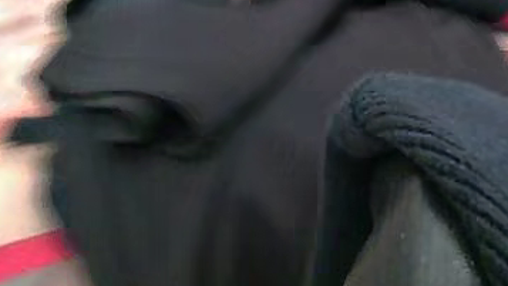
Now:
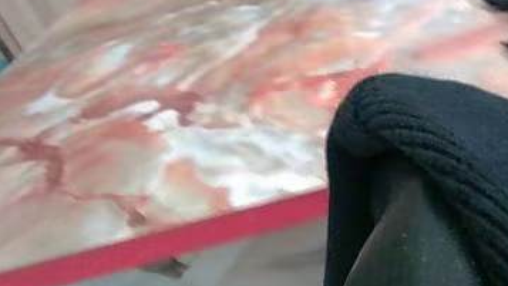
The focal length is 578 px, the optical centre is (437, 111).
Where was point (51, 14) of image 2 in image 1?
out of view
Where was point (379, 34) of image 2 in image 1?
out of view
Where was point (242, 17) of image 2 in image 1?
out of view
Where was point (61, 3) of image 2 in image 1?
out of view
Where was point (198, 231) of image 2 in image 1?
out of view
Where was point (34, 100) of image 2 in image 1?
out of view
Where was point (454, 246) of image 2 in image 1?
on the gripper
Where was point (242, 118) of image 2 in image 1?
out of view
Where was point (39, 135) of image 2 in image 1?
out of view
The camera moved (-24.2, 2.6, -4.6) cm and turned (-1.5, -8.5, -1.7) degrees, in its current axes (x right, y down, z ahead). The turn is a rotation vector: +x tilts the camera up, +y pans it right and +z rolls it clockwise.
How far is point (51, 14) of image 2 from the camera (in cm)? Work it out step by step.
In image 1: out of view, so can't triangulate
Estimated depth ≈ 110.2 cm
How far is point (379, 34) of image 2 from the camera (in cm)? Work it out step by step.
In image 1: out of view, so can't triangulate
Estimated depth ≈ 45.0 cm
